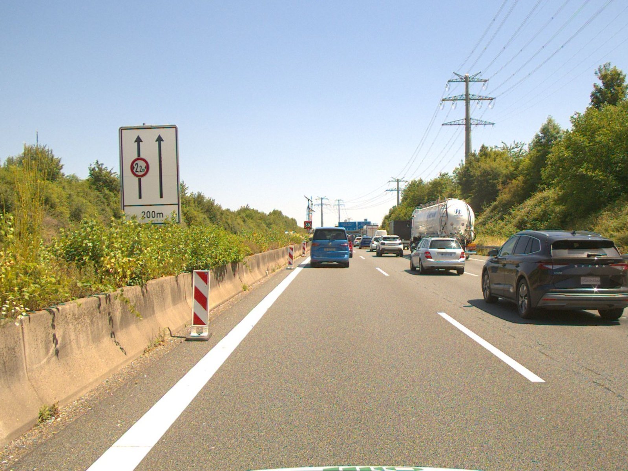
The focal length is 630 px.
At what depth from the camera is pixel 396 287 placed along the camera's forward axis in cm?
1847

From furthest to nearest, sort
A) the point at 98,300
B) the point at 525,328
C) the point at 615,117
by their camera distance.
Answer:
the point at 615,117 → the point at 525,328 → the point at 98,300

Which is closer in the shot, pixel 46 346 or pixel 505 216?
pixel 46 346

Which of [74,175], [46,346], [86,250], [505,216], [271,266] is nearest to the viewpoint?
[46,346]

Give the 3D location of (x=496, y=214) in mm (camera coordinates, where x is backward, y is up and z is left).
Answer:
(-69420, 2260, -20204)

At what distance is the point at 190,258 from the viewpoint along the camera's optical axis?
1073 centimetres

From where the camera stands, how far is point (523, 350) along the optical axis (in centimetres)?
848

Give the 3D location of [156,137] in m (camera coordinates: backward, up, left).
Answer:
(-13.49, 1.96, 3.32)

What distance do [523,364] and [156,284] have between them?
5.22 metres

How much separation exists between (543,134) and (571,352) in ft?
208

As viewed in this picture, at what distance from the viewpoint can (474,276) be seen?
76.6 ft

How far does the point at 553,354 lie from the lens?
8.23 meters

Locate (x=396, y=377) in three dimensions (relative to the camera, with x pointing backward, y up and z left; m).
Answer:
(-6.82, -1.46, -0.89)

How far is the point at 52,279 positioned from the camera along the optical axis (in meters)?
6.52

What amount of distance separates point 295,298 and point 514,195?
199 feet

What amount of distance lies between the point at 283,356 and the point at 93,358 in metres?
2.37

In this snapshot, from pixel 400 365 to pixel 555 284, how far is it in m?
4.53

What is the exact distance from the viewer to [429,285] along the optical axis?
19069 mm

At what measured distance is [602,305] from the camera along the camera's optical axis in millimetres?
10822

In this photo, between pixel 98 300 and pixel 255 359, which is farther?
pixel 255 359

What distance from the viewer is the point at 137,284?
8649 mm

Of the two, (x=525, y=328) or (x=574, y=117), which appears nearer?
(x=525, y=328)

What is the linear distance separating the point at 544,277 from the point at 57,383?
27.3 feet
